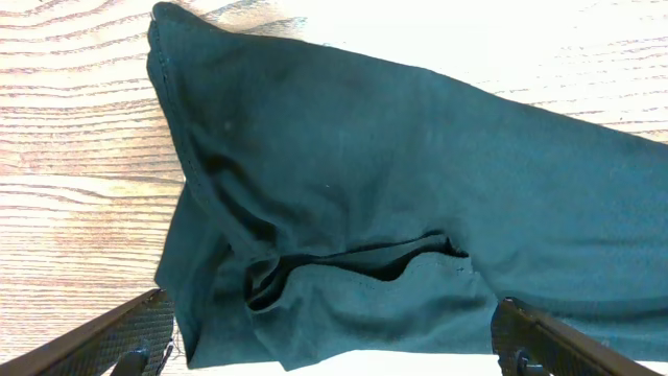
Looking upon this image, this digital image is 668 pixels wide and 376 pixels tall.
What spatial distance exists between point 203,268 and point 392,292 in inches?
4.93

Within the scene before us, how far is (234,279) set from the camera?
8.79 inches

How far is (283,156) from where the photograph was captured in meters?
0.193

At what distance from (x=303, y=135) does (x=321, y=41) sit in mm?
53

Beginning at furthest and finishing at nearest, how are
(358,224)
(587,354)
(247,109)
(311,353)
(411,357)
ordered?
1. (411,357)
2. (311,353)
3. (358,224)
4. (247,109)
5. (587,354)

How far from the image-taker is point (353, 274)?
0.712 feet

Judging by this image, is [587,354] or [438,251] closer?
[587,354]

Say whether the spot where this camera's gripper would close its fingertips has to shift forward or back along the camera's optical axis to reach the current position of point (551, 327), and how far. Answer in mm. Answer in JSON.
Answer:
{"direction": "back", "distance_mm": 23}

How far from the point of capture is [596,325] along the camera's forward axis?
0.818ft

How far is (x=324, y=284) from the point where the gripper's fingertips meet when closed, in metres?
0.129

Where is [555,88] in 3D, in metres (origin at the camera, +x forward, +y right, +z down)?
(0.204, 0.134, -0.061)

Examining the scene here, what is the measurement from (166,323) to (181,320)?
6.10 inches

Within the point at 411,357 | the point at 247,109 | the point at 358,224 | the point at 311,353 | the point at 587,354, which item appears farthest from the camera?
the point at 411,357

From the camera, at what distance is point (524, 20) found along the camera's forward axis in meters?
0.190

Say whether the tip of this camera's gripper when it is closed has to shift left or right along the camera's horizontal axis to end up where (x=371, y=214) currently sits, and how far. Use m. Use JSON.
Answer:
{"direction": "right", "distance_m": 0.023}

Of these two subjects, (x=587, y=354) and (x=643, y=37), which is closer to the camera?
(x=587, y=354)

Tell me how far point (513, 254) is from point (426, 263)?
0.063 meters

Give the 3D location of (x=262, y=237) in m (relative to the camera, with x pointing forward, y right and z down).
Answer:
(0.207, -0.044, 0.030)

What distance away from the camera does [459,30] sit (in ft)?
0.621

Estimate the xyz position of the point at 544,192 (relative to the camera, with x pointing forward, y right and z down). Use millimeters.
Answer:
(215, 133, 2)

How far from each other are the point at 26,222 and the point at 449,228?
26.7cm

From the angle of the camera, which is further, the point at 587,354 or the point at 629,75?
the point at 629,75

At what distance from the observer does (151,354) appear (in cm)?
8.5

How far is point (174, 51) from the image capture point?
0.179 meters

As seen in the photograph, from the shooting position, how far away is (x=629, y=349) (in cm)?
26.1

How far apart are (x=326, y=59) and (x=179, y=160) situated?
4.17 inches

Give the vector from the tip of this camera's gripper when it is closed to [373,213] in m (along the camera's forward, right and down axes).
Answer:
(0.112, 0.024, -0.019)
